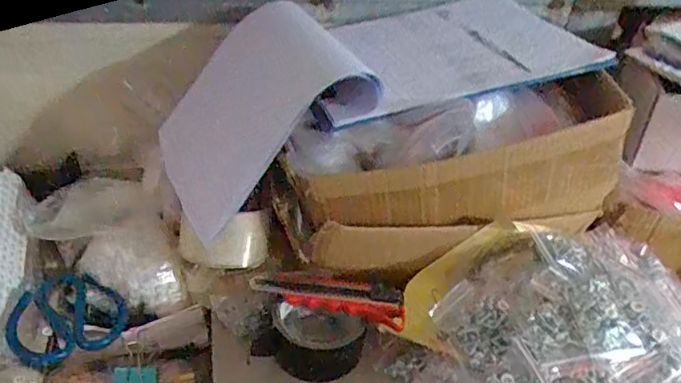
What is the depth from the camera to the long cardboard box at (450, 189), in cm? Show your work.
Opposite edges: (304, 250), (624, 141)
Actual span across the view ~ 32.9 cm
Span in the image = sqrt((624 - 304)**2 + (250 - 141)**2) = 338 px
Focal length ~ 530 px
Depth = focal length * actual span / span in the image = 530 * 32.9 / 338 = 51.6 cm
